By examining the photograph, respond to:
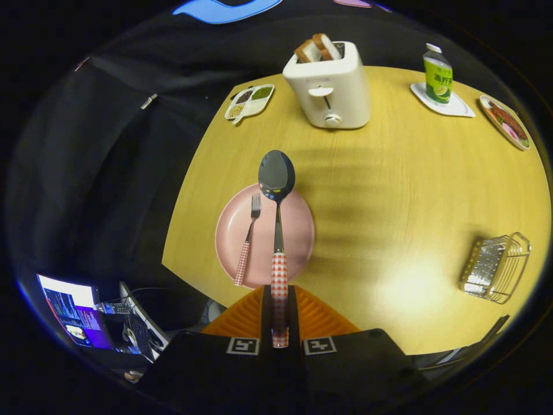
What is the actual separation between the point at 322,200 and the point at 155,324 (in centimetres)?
86.0

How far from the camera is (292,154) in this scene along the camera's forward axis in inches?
15.59

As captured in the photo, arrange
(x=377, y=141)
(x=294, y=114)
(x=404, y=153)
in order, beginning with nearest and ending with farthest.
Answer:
1. (x=404, y=153)
2. (x=377, y=141)
3. (x=294, y=114)

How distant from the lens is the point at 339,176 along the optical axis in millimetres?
326

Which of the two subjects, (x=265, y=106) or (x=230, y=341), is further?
(x=265, y=106)

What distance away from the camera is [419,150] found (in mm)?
261

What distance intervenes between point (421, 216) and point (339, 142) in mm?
225

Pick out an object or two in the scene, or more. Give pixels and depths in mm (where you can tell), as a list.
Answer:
- pink plate (299,230): 322 mm
- laptop (75,317)
- green carton (436,74)
- divided dish (250,101): 522 mm
- food plate (507,121)
- fork (246,246): 356 mm

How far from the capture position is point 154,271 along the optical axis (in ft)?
2.79

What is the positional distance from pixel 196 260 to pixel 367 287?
404 millimetres

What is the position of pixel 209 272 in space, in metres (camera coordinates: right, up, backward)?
(-0.162, -0.177, -0.411)

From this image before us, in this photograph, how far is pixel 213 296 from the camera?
0.39 m

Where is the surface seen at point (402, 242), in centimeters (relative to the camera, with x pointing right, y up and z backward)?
(19.4, -5.9, -23.8)

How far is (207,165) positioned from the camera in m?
0.54

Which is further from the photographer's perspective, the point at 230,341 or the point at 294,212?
the point at 294,212

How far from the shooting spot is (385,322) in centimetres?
20.5

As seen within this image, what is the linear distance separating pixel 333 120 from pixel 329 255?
0.28 meters

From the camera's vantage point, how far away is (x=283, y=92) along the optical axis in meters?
0.50
